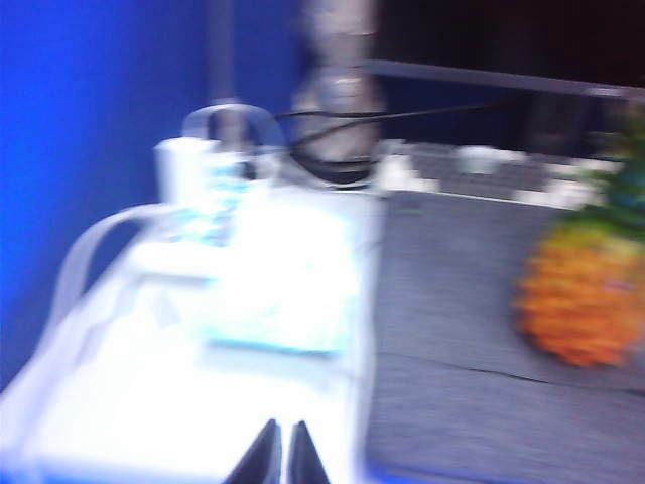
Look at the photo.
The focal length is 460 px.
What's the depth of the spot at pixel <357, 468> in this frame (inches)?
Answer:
Roughly 11.4 inches.
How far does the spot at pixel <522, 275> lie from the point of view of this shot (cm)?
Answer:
48.0 centimeters.
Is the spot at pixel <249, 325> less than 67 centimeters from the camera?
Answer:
Yes
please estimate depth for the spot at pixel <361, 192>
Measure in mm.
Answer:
670 millimeters or so.
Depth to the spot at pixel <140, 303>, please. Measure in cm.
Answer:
Estimated at 42.7 centimeters.
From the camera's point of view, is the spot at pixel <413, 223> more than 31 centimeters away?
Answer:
Yes
